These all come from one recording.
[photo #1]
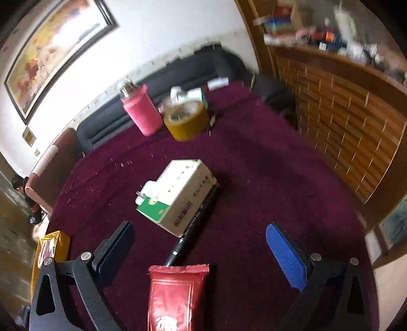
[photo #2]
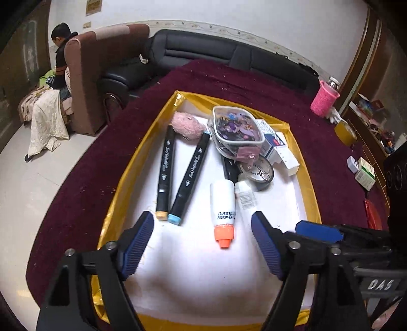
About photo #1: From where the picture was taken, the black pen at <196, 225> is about 200 mm away.
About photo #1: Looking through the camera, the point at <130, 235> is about 95 mm away.
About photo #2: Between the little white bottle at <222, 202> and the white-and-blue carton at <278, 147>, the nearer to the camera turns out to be the little white bottle.
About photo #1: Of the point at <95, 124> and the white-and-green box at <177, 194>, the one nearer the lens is the white-and-green box at <177, 194>.
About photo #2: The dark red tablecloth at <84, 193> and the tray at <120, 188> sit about 73 mm from each other.
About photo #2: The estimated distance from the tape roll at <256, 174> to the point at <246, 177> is 17 mm.
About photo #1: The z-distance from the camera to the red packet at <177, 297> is 127 mm.
